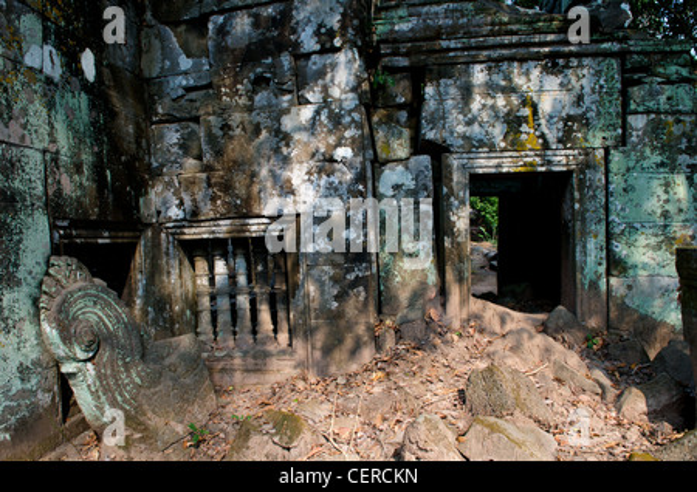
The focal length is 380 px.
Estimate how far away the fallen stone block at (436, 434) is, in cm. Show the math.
Edges: (401, 457), (464, 457)
Actual size ≈ 38.2 cm
Size in pixels = 464 − 401 = 63 px
Depth = focal length × actual size ÷ size in pixels = 380 × 38.2 ÷ 63 = 230.4 cm
